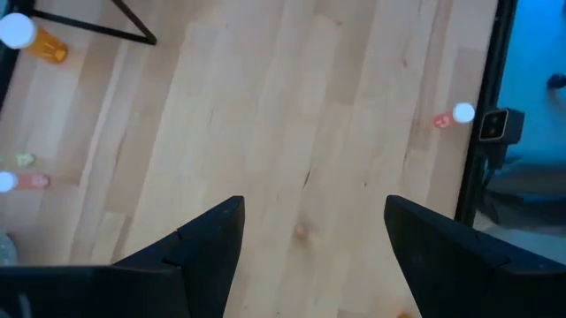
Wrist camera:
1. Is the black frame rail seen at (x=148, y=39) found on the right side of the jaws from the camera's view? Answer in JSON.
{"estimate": false}
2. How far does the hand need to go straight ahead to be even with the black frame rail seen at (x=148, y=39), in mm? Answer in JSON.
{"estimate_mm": 378}
